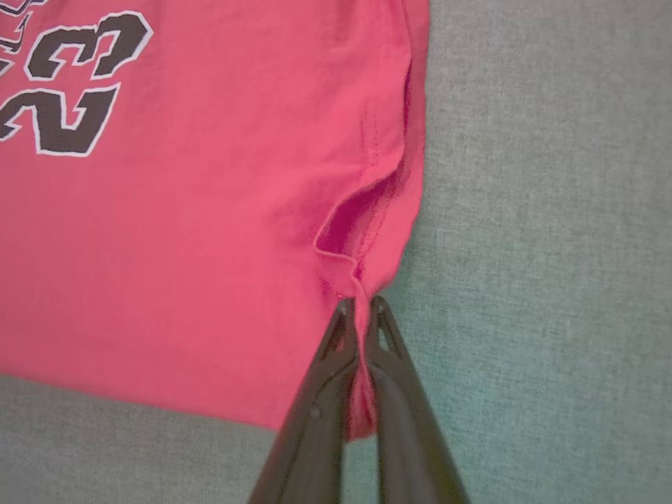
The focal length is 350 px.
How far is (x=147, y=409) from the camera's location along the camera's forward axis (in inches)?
6.18

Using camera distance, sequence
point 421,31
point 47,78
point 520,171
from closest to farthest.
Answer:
1. point 520,171
2. point 421,31
3. point 47,78

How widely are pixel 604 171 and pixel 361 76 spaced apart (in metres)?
0.114

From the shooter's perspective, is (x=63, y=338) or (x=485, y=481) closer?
(x=485, y=481)

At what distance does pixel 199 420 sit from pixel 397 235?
0.119 meters

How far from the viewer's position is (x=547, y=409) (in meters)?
0.125

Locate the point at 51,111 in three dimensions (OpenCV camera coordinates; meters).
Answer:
(-0.150, -0.074, 0.192)

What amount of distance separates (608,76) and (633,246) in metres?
0.081

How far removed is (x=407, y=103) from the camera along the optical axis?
6.15 inches

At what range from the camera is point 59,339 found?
0.543 ft

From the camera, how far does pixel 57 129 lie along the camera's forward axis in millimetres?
188

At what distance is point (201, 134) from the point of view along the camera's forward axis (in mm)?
173

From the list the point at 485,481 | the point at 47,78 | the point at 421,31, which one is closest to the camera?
the point at 485,481

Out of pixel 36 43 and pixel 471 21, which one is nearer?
pixel 471 21

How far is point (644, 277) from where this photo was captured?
0.129 m

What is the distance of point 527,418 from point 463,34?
177mm

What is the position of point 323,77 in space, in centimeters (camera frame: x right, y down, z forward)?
(-0.5, -8.2, 16.9)

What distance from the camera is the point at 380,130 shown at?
0.151 metres

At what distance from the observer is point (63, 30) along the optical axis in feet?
0.688

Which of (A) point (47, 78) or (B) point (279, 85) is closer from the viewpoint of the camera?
(B) point (279, 85)

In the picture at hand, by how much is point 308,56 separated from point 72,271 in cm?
15.2

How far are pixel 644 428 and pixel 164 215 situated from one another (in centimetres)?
22.0

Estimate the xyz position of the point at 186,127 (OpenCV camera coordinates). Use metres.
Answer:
(-0.072, -0.060, 0.175)
